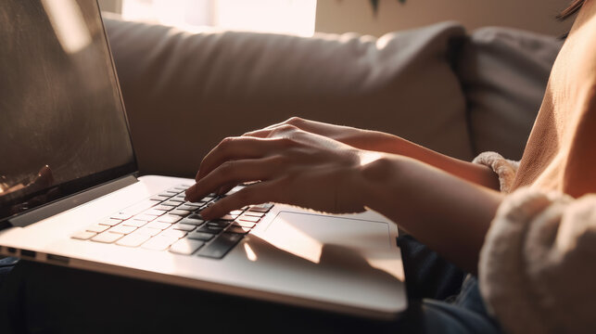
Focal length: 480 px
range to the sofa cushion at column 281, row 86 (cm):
84
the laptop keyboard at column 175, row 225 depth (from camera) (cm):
46
